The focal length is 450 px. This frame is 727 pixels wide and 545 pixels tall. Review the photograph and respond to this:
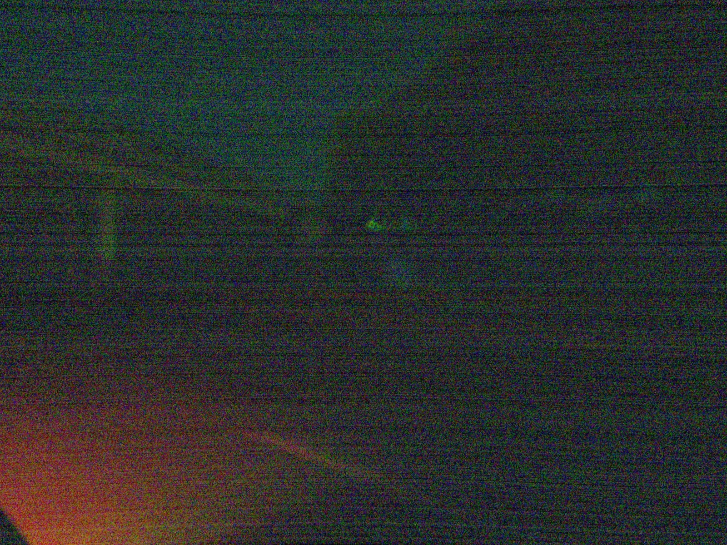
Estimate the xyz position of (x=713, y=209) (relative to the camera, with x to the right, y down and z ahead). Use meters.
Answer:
(18.66, -3.28, 25.41)

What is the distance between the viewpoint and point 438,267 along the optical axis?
33746 millimetres

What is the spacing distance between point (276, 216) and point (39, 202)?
14.9 m

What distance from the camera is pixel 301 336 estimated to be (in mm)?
10040

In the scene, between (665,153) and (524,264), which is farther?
(524,264)

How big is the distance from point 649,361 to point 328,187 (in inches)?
1098

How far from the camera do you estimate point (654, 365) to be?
21.8ft

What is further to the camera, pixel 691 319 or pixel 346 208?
pixel 346 208

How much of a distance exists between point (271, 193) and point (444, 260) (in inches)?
544

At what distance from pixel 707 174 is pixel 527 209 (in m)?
8.15

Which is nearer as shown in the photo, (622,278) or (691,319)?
(691,319)

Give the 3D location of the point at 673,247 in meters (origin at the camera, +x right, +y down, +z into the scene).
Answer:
(17.48, -1.36, 26.78)

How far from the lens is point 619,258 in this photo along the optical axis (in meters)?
25.6

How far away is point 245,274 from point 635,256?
38531mm

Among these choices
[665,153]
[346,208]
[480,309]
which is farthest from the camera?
[346,208]

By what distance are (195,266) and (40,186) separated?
43.0 metres

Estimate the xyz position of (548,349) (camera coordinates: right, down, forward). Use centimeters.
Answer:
(298, 122, 755)

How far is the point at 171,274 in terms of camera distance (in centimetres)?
6289

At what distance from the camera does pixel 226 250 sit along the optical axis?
2405 inches

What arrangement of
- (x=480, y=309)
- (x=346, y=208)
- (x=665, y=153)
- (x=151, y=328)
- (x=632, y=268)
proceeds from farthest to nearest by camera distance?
(x=346, y=208)
(x=632, y=268)
(x=665, y=153)
(x=151, y=328)
(x=480, y=309)

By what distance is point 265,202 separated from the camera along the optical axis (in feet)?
104

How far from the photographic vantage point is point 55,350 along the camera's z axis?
29.3 ft

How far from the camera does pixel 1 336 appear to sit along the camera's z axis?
11.3 metres
